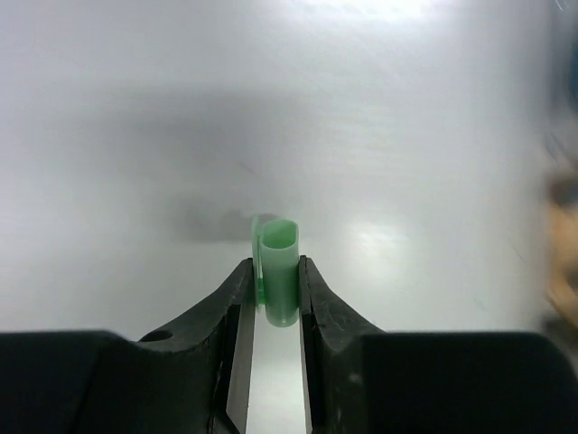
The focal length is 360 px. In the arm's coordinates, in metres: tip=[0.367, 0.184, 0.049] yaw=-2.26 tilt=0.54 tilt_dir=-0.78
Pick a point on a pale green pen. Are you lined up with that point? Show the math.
Pale green pen: pixel (275, 237)
Going straight down, the gripper lands at: (278, 265)
Gap right in the image: about -0.001 m
Gap up in the image: about 0.014 m
Image right, in the arm's axes = (cos(yaw), sin(yaw)) = (cos(-2.26), sin(-2.26)) = (-0.636, -0.772)
Image up, in the arm's axes = (-sin(yaw), cos(yaw)) = (0.772, -0.636)
Move = gap right * image right + gap up * image up = -0.001 * (-0.636, -0.772) + 0.014 * (0.772, -0.636) = (0.011, -0.008) m
New position = tip + move = (0.367, 0.184) + (0.011, -0.008) = (0.378, 0.176) m
Length of the move = sqrt(0.011^2 + (-0.008)^2) = 0.014 m
Lined up (within 0.02 m)? 0.014 < 0.02, so yes
